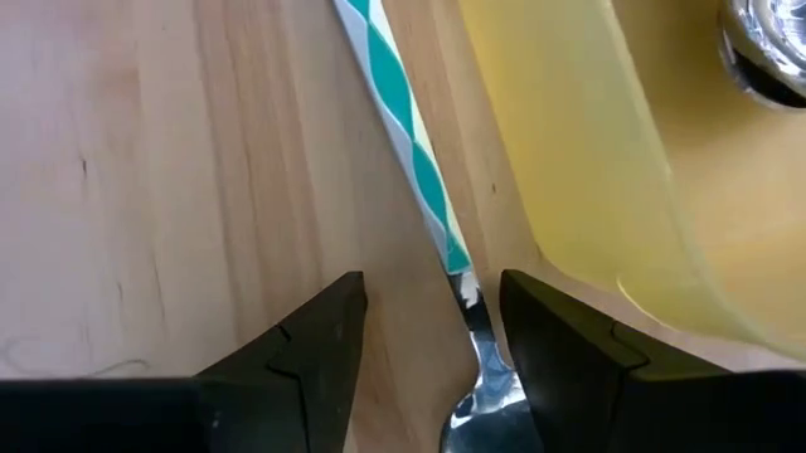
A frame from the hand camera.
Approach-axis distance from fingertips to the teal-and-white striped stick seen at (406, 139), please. 0.6 in
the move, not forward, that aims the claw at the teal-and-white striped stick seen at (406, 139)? Left by 0.4 in / up by 1.5 in
